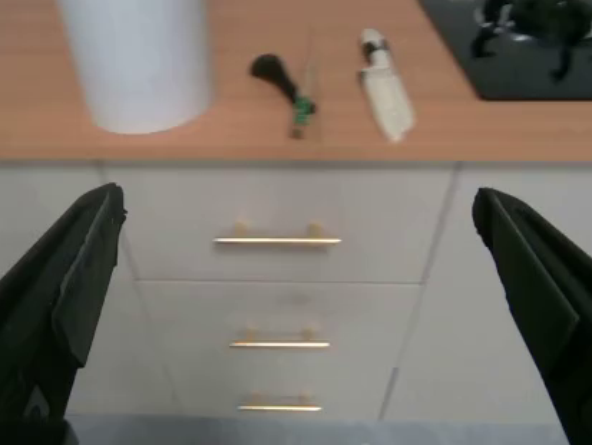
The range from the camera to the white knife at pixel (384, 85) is 534 millimeters.
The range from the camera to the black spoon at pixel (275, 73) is 541 millimeters.
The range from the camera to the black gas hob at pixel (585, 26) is 645 millimeters.
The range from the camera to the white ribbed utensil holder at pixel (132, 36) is 407 millimeters.
